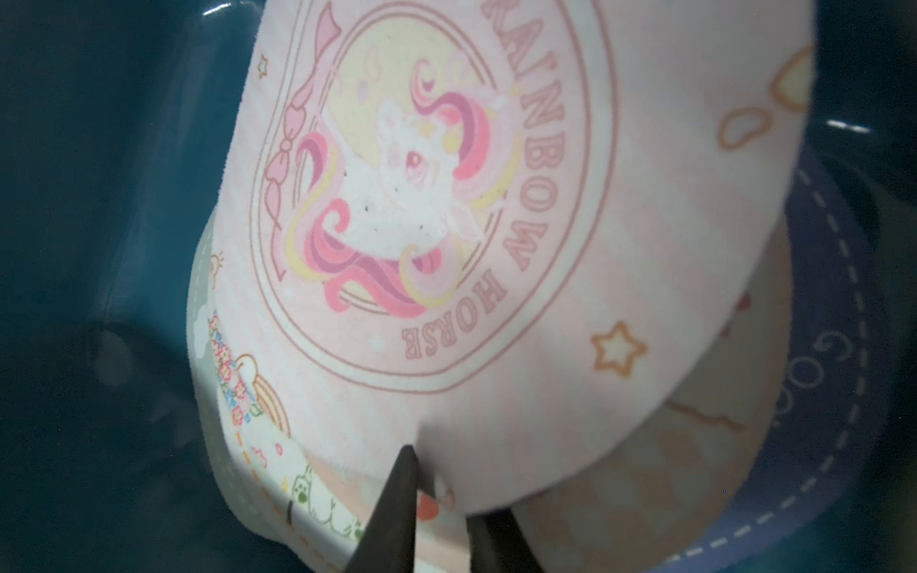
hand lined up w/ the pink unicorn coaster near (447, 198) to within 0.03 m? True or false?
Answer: false
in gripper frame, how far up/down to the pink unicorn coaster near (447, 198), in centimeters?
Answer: Up by 6.9 cm.
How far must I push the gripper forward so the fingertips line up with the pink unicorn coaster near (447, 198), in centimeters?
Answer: Roughly 2.1 cm.
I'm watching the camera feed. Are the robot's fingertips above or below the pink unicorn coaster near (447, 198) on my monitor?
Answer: Below.
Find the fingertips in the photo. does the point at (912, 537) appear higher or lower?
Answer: Lower.
